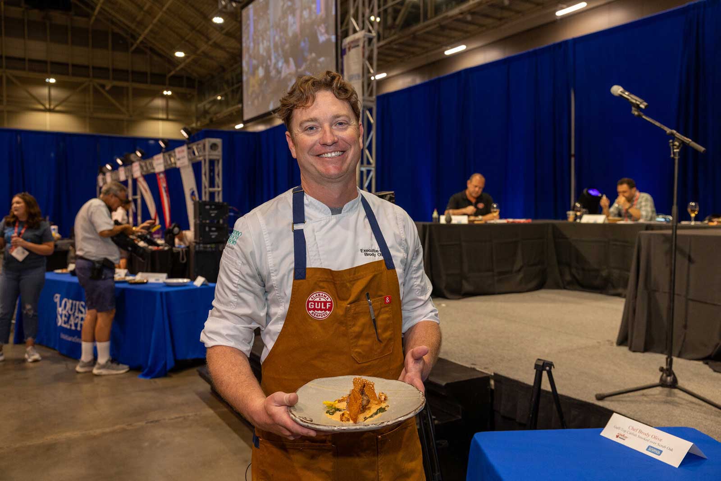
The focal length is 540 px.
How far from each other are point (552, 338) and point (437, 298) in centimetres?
194

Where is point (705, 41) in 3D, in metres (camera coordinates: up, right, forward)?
(2.36, 4.11, 6.47)

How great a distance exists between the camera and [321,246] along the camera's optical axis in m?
1.13

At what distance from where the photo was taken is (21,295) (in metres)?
4.38

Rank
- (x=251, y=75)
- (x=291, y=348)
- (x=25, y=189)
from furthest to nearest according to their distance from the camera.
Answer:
(x=25, y=189) → (x=251, y=75) → (x=291, y=348)

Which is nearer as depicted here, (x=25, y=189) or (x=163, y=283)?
(x=163, y=283)

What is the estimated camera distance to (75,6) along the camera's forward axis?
15.7 meters

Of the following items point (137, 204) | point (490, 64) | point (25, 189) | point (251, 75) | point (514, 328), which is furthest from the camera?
point (25, 189)

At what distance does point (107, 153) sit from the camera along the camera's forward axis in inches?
606

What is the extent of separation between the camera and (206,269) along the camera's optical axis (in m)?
5.50

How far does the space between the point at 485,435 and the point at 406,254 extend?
45 centimetres

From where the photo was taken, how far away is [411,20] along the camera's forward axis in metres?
10.2

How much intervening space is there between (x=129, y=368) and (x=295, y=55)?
397 centimetres

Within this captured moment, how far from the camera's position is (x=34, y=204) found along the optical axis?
14.3 feet

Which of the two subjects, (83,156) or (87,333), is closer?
(87,333)

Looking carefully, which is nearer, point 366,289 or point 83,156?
point 366,289

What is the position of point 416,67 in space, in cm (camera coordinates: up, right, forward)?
(377, 122, 1188)

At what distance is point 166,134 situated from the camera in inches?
699

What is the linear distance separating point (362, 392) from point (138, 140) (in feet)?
54.0

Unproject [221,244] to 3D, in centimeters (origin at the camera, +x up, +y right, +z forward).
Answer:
(-4, -143, 562)

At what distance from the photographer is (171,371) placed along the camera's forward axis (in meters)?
4.25

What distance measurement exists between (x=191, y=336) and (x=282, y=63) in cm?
391

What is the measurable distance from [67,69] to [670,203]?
1609 cm
